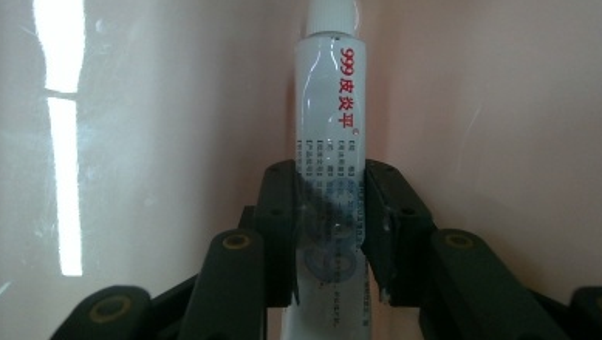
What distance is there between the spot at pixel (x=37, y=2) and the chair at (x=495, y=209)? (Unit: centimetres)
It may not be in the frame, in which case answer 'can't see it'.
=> can't see it
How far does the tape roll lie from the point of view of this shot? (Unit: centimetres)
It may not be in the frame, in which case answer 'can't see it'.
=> can't see it
Report the depth value at the white tube. (Unit: centimetres)
It may not be in the frame, in which case answer 'can't see it'.
=> 9.4 cm
